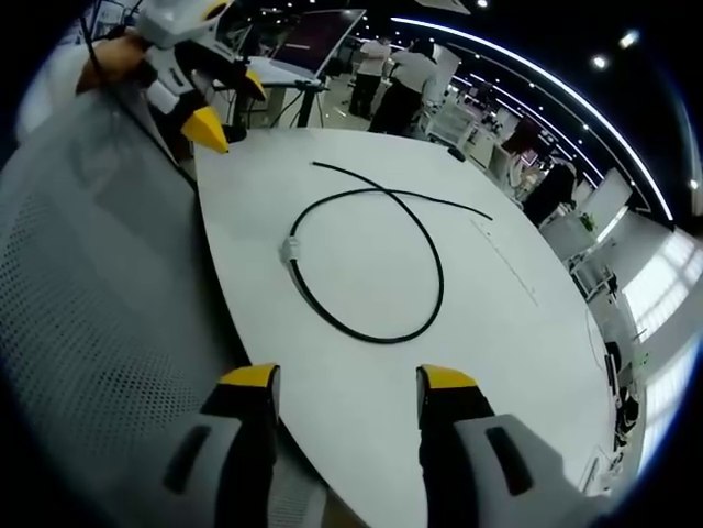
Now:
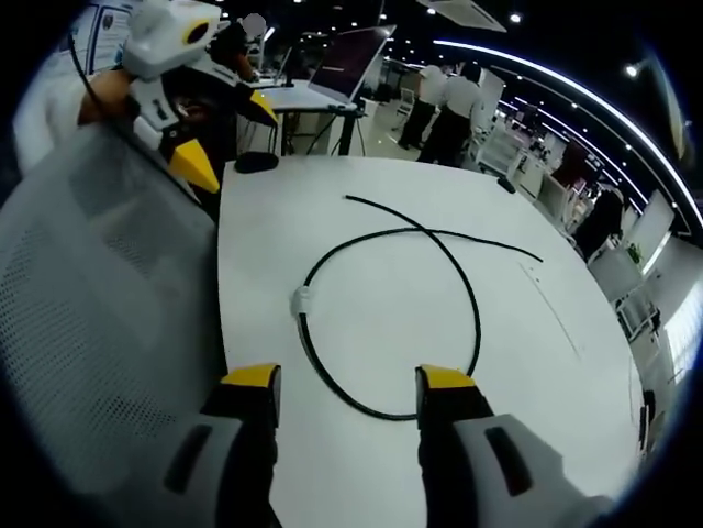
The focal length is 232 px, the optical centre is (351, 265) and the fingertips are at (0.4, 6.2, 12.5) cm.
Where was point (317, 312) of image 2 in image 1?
[304, 258]
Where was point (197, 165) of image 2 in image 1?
[212, 128]
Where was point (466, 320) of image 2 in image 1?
[428, 269]
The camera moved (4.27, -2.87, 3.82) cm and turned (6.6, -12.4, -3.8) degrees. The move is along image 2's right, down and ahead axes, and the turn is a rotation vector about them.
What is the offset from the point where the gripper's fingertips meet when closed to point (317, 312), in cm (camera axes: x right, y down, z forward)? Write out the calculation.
Same point in image 1: (304, 258)
Lens distortion: small
With the camera's turn undone = (304, 258) rotated by (-6.6, 12.4, 3.8) degrees = (354, 283)
Shift in x = 354 − 317 = 37 px
Pixels from centre = 354 − 351 = 3 px
Depth = (focal length × move right − pixels from centre × move ahead) / shift = (232 × 4.27 − 3 × 3.82) / 37 = (990.64 − 11.46) / 37 = 979.18 / 37 = 26.5 cm
Right of the camera ≈ -4.0 cm
Down from the camera ≈ 5.5 cm
From the fingertips = (right, down, depth) − fingertips = (-4.0, 5.5, 26.5) − (0.4, 6.2, 12.5) = (-4.4, -0.7, 14.0) cm
Would closing now pinch that exact spot? no
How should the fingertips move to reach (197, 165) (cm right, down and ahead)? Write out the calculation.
Same point in image 1: (212, 128)
Lens distortion: large, but it has little effect on this depth
With the camera's turn undone = (212, 128) rotated by (-6.6, 12.4, 3.8) degrees = (286, 166)
Shift in x = 286 − 197 = 89 px
Pixels from centre = 286 − 351 = -65 px
Depth = (focal length × move right − pixels from centre × move ahead) / shift = (232 × 4.27 − (-65) × 3.82) / 89 = (990.64 − (-248.3)) / 89 = 1238.94 / 89 = 13.9 cm
Right of the camera ≈ -12.1 cm
Down from the camera ≈ -7.8 cm
From the fingertips = (right, down, depth) − fingertips = (-12.1, -7.8, 13.9) − (0.4, 6.2, 12.5) = (-12.5, -14.0, 1.4) cm
Would closing now pinch that exact spot? no
